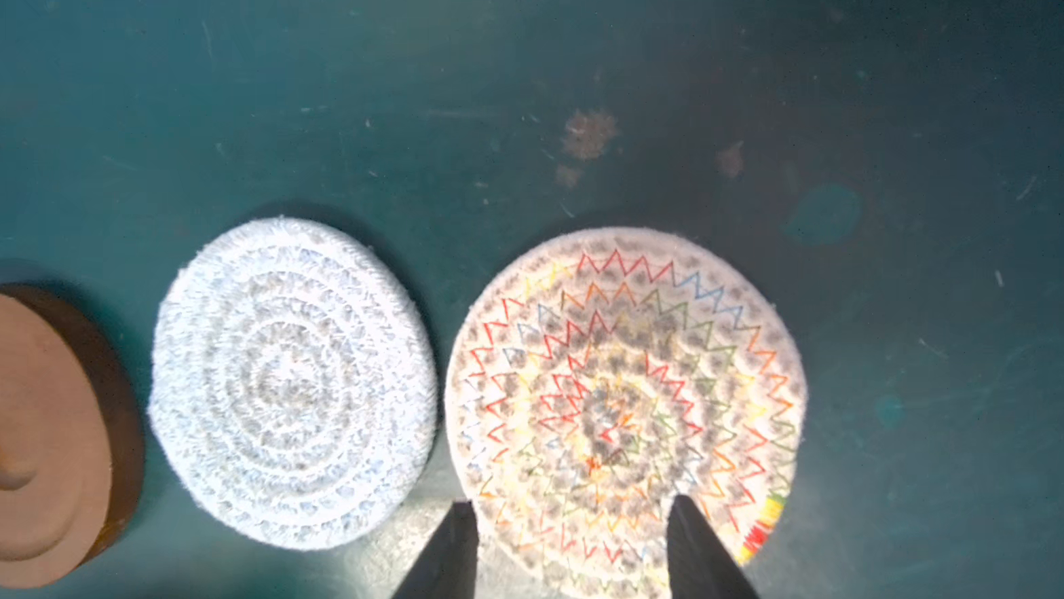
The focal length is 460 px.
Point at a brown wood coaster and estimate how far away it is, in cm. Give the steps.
Location: (23, 412)
Opposite edges: (25, 286), (25, 587)
Size in pixels = 587 - 286 = 301 px
Real size ≈ 10.8 cm
Distance from the camera = focal length * real size / size in pixels = 460 * 10.8 / 301 = 16.5 cm
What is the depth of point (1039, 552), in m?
0.126
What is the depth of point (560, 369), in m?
0.137
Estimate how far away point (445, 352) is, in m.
0.149
